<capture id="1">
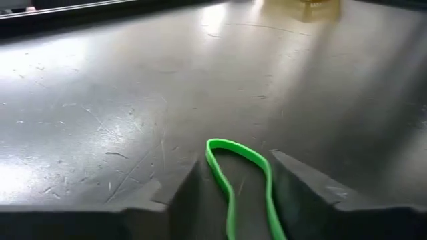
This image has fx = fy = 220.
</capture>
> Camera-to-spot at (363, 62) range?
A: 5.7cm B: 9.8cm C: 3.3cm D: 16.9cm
D
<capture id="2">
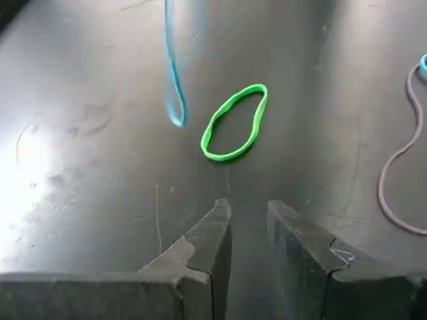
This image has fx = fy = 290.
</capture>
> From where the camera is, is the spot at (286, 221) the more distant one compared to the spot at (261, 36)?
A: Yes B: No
B
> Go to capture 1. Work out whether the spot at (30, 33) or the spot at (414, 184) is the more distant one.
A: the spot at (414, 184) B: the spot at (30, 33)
B
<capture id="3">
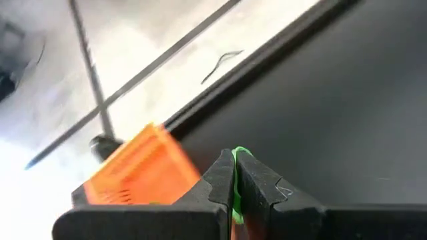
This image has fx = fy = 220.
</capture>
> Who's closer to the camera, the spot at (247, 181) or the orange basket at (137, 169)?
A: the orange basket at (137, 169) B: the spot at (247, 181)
B
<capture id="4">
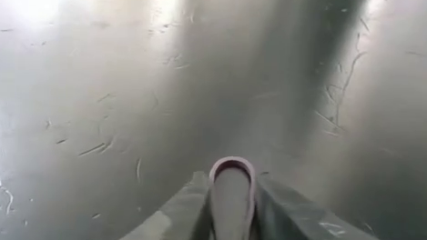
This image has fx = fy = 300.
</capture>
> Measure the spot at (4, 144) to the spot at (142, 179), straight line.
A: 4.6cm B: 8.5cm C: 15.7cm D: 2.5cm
A
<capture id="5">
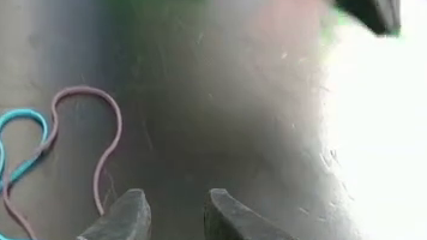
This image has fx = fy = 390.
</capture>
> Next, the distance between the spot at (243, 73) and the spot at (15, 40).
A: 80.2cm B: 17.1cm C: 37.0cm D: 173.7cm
B
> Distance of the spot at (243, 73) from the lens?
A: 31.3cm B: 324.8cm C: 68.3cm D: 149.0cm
A
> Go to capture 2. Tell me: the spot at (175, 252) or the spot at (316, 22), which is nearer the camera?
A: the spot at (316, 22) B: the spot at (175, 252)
B
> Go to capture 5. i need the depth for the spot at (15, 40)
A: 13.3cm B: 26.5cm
B
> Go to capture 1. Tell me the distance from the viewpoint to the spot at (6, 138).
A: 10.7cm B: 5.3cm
A
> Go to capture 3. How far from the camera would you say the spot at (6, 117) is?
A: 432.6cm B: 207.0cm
B
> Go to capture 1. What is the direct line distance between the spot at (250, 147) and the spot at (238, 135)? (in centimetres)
1.0cm.
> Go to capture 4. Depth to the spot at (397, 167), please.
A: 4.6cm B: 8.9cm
B
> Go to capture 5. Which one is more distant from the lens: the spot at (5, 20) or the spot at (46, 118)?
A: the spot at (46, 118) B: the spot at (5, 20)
B
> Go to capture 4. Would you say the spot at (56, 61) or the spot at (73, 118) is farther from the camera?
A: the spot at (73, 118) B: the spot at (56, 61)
B
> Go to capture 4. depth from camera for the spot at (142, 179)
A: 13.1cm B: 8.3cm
B
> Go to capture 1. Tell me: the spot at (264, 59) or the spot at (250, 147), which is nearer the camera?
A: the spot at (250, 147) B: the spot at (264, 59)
A
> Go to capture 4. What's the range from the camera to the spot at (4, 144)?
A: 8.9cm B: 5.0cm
A
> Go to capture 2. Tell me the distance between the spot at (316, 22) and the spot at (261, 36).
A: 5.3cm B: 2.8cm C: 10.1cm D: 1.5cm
A
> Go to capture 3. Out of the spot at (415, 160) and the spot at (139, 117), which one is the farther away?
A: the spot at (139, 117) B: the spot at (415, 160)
A
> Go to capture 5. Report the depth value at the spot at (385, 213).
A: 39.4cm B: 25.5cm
B
